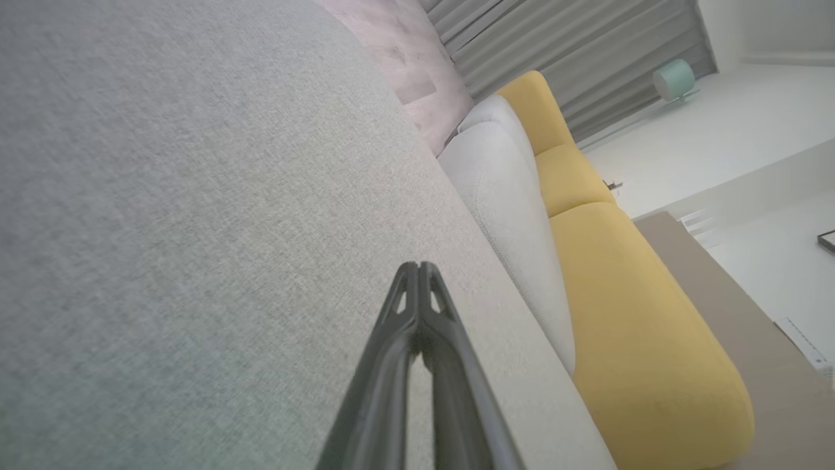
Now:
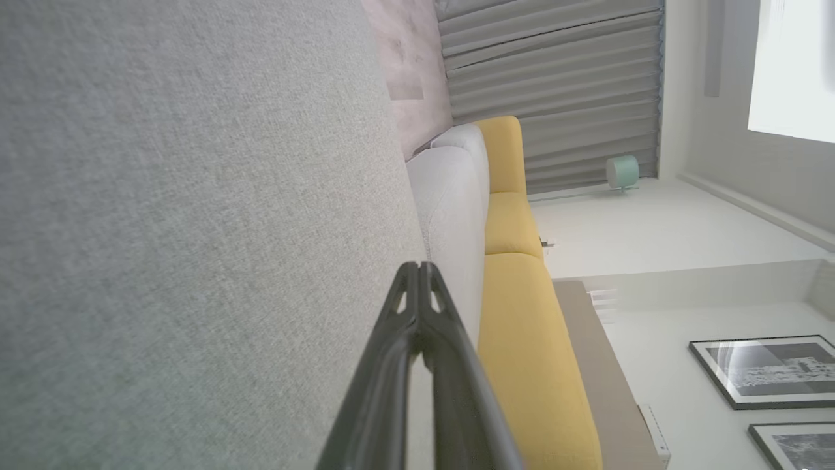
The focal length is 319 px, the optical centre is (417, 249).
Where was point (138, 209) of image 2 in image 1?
[216, 236]
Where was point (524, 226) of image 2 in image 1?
[582, 175]
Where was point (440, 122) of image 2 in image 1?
[460, 106]
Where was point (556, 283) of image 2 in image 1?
[638, 222]
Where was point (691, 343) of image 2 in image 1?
[820, 237]
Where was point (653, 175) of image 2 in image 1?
[712, 70]
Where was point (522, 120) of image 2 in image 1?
[544, 71]
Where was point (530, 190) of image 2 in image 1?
[577, 138]
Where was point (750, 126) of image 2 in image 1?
out of view
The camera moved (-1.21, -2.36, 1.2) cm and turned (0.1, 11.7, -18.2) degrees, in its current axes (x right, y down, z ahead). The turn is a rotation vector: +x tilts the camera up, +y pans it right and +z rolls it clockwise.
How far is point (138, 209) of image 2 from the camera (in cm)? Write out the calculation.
In image 1: (216, 236)
Lens distortion: too large to triangulate
Estimated depth ≈ 10.6 cm
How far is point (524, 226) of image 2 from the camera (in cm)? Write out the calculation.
In image 1: (582, 175)
Lens distortion: small
With the camera's turn undone = (582, 175) rotated by (-0.1, -11.7, 18.2) degrees = (520, 223)
Disparity in x = 520 - 524 = -4 px, too small to triangulate
Estimated depth ≈ 201.0 cm
